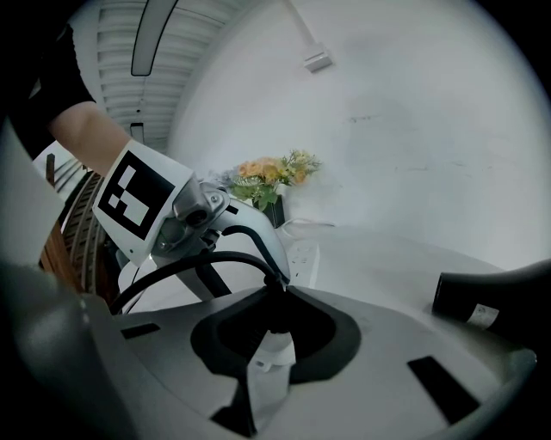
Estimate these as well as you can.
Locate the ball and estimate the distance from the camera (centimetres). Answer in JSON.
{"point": null, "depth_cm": null}
Give me the range from the camera to the surface at x=339, y=147. [centimetres] Answer in JSON.
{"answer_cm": 34.5}
Based on this photo, what's the distance between the surface at x=220, y=167 and the long white plastic power strip located at x=304, y=255 (centimetres)? Answer in JSON.
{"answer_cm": 86.8}
